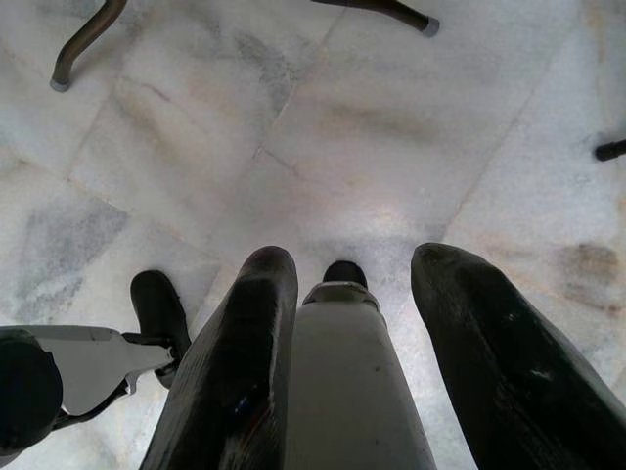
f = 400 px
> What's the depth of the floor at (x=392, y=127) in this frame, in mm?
I'd estimate 635 millimetres.
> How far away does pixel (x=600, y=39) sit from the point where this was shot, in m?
Approximately 0.619 metres.
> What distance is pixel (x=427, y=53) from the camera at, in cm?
About 63.5 centimetres.
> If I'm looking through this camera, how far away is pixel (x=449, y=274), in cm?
8.0 centimetres, roughly.
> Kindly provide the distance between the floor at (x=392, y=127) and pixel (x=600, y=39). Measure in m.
approx 0.347 metres
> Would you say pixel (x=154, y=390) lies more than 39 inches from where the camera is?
no
